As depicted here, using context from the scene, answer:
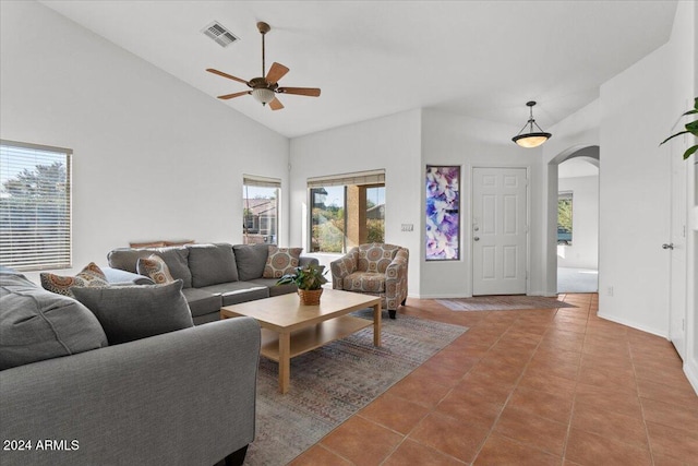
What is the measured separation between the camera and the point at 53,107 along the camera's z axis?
3770 millimetres

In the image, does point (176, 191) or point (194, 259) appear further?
point (176, 191)

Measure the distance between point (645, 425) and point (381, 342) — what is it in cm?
183

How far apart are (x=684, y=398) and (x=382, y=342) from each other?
2074mm

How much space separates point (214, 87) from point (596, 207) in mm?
8956

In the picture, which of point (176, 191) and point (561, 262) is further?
point (561, 262)

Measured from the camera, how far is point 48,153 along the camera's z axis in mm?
3771

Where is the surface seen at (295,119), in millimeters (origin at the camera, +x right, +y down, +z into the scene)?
(-903, -1897, 5629)

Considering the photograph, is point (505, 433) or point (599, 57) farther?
point (599, 57)

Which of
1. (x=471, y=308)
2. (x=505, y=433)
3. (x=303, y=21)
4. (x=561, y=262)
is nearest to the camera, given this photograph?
(x=505, y=433)

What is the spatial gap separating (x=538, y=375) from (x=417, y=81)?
339 cm

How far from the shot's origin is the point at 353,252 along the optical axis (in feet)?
15.1

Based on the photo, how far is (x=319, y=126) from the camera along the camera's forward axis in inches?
229

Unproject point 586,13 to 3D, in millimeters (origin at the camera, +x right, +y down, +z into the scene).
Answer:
(1959, -1810, 2779)

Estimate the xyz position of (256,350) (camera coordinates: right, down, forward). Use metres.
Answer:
(-0.43, 0.55, 1.57)

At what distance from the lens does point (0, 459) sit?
890 millimetres

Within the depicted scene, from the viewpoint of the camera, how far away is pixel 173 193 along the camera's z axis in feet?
15.8

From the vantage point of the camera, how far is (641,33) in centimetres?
303

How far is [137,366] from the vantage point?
1.16 m

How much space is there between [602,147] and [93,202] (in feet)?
20.2

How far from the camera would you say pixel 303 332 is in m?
2.78

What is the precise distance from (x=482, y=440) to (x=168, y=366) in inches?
61.3

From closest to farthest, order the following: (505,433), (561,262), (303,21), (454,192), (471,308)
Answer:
(505,433)
(303,21)
(471,308)
(454,192)
(561,262)
